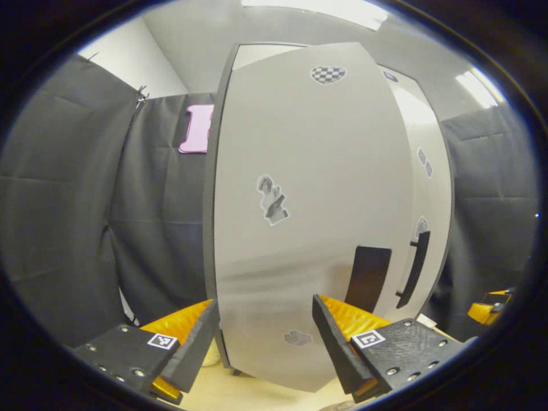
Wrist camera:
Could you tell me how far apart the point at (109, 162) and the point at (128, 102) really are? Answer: 43.0 cm.
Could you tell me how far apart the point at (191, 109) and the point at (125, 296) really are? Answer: 112.8 cm.
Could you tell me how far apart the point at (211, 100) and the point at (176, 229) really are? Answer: 74.3 cm.
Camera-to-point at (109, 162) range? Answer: 55.3 cm.
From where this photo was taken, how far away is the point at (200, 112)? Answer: 74.0 cm.
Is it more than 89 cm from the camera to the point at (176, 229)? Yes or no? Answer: No.
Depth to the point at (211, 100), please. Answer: 76.1 cm.
